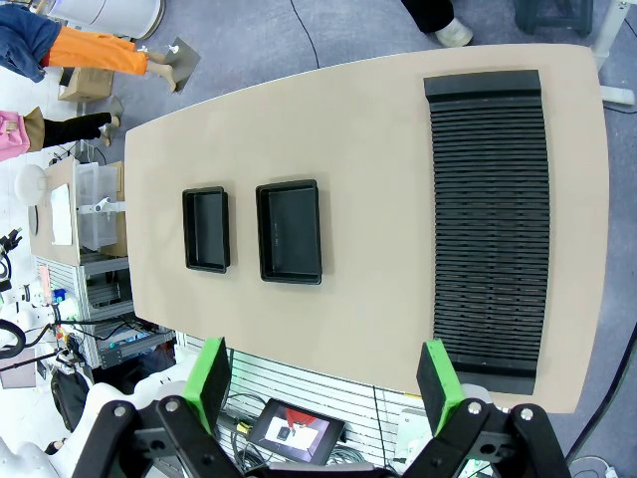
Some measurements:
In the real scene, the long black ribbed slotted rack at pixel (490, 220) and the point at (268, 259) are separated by 43 cm, point to point.
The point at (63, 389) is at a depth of 158 cm.
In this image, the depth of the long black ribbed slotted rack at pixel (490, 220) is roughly 49 cm.
